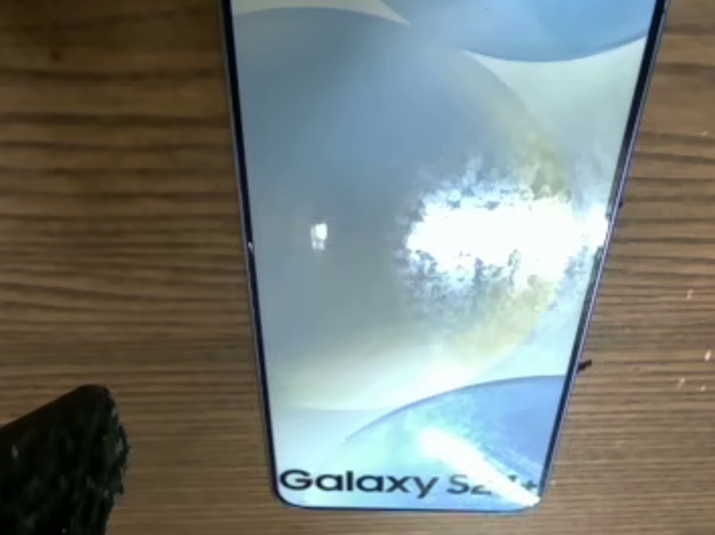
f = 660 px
Using the gripper's own axes, the move from the fingertips to the phone @ (x=443, y=192) is 0.00m to the right, 0.01m up and 0.05m forward.
